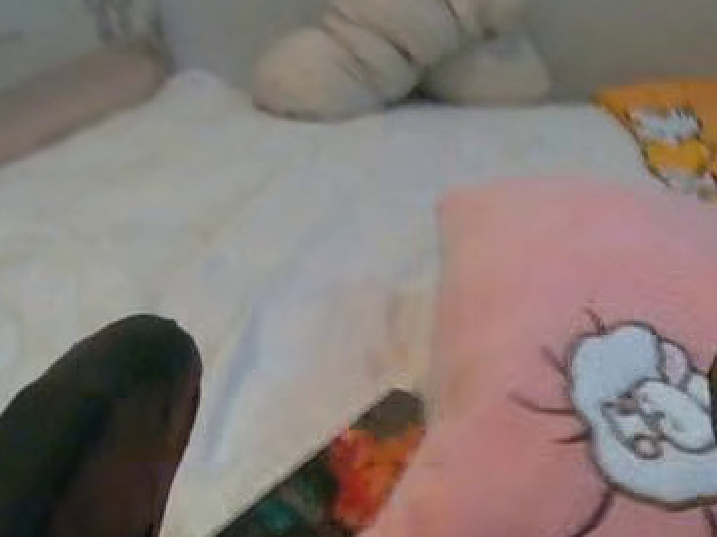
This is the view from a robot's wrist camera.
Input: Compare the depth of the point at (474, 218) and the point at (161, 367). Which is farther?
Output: the point at (474, 218)
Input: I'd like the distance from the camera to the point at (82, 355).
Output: 8.8 cm
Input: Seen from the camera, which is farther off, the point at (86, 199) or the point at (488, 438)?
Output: the point at (86, 199)
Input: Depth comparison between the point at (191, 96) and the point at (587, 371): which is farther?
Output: the point at (191, 96)
